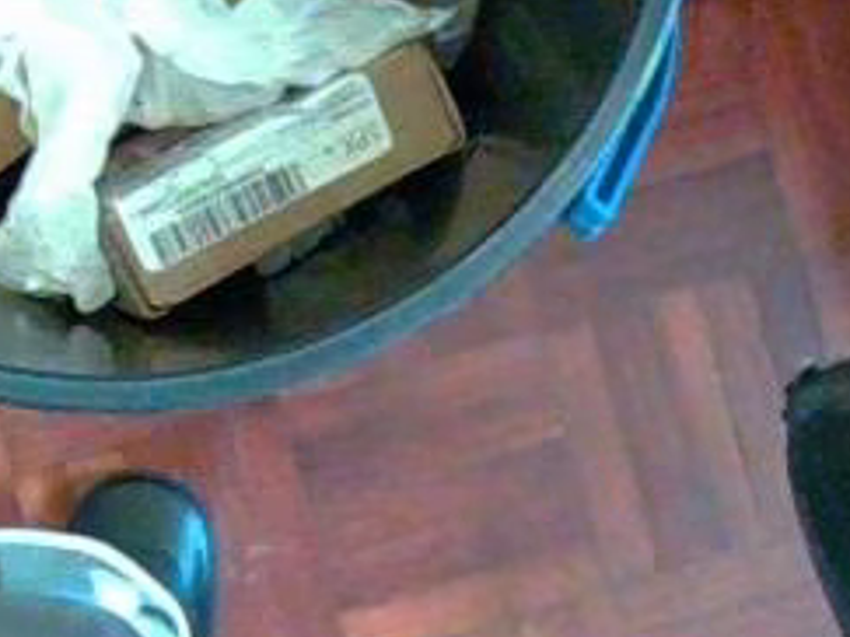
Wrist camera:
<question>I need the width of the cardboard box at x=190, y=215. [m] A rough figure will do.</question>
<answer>0.04</answer>
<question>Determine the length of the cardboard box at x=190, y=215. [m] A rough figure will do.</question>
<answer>0.13</answer>
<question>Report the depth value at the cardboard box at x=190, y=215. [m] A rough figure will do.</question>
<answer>0.46</answer>
